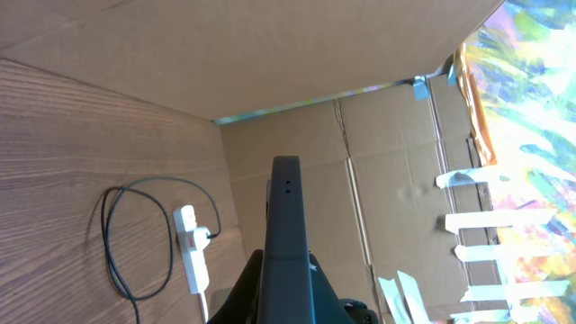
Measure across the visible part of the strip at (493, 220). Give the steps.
Actual size ≈ 32.3 cm
Edge pixels: (444, 224), (551, 216)
Size in pixels = √((551 − 444)² + (224 − 216)²) = 107 px
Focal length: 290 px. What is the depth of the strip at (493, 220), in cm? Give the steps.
Distance from the camera = focal length × actual size ÷ size in pixels = 290 × 32.3 ÷ 107 = 87.5 cm
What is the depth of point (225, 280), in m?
0.870
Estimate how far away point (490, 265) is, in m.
0.940
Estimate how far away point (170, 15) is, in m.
0.363
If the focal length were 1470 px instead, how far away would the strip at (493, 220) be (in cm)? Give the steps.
Distance from the camera = focal length × actual size ÷ size in pixels = 1470 × 32.3 ÷ 107 = 443.7 cm
